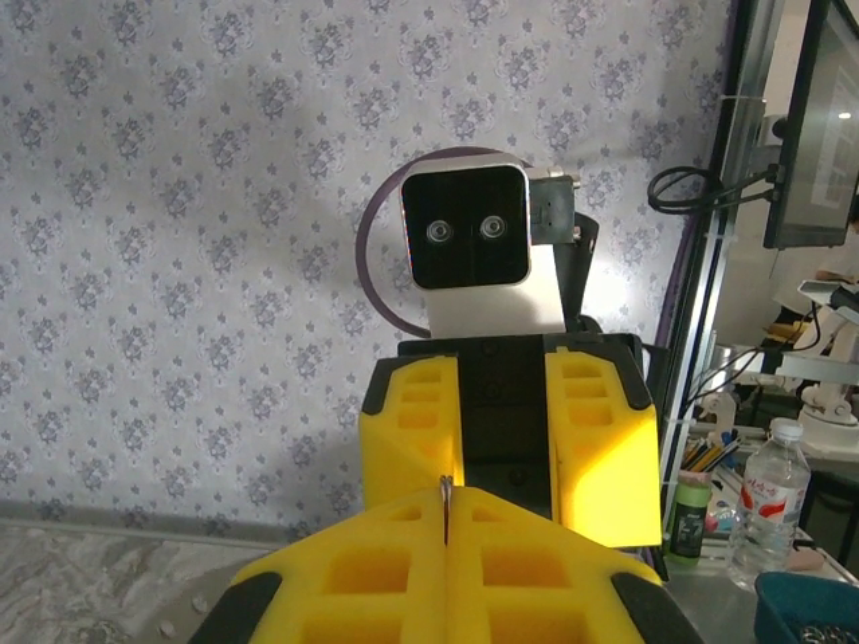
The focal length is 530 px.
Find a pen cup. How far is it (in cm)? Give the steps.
Position in the image: (693, 493)
Endpoints: (680, 561), (696, 473)
Span in the image = sqrt((696 - 680)^2 + (561 - 473)^2) = 89 px
True span: about 12.2 cm
Distance = focal length * true span / span in the image = 530 * 12.2 / 89 = 72.7 cm
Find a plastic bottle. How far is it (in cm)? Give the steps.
Position in the image: (776, 476)
Endpoints: (752, 589), (790, 418)
Span in the image = sqrt((790 - 752)^2 + (589 - 418)^2) = 175 px
True span: about 22.7 cm
Distance = focal length * true span / span in the image = 530 * 22.7 / 175 = 68.7 cm
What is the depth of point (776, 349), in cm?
66.5
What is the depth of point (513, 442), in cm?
18.4
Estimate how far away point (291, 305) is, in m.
0.680
